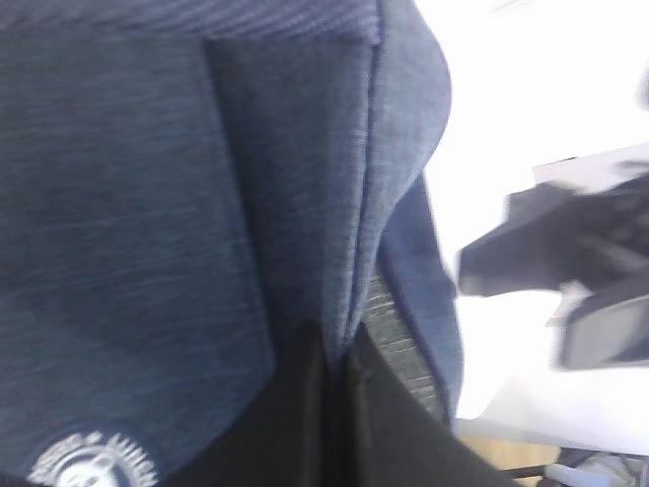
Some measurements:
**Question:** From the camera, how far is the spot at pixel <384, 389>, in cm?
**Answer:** 8.6 cm

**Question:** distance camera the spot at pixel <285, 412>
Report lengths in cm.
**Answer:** 7.9 cm

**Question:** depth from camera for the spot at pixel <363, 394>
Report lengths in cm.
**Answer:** 8.5 cm

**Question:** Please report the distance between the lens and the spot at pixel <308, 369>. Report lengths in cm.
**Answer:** 9.2 cm

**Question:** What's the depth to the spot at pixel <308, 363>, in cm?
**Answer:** 9.4 cm

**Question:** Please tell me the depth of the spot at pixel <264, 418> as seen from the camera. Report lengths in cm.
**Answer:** 7.8 cm

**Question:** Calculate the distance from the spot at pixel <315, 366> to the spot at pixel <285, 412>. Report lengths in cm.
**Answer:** 1.6 cm

